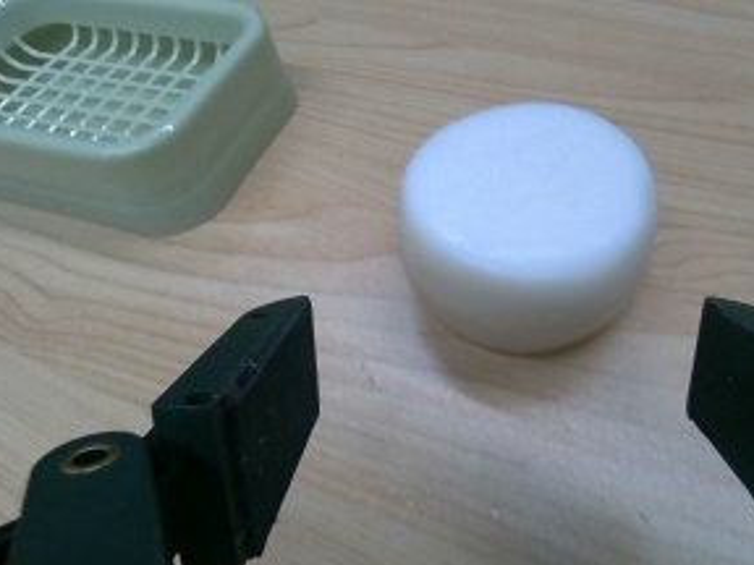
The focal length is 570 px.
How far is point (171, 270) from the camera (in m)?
0.179
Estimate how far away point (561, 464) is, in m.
0.138
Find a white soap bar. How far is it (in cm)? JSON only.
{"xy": [530, 184], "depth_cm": 13.9}
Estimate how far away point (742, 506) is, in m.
0.130
